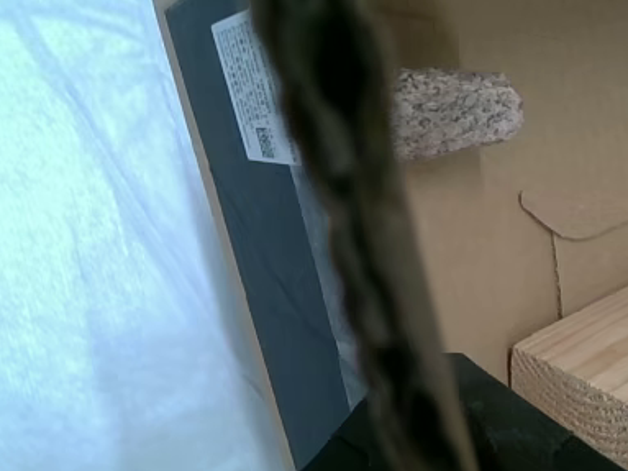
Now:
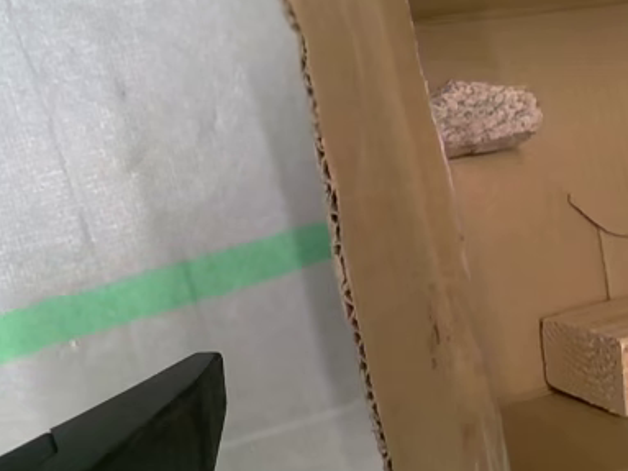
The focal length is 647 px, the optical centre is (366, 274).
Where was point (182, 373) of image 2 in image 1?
on the gripper
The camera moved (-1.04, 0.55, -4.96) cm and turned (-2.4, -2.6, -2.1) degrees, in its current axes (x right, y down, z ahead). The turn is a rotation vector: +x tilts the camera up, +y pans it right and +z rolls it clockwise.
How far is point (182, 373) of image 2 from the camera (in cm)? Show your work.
In image 1: it moves with the camera, so can't triangulate
Depth ~ 9.4 cm
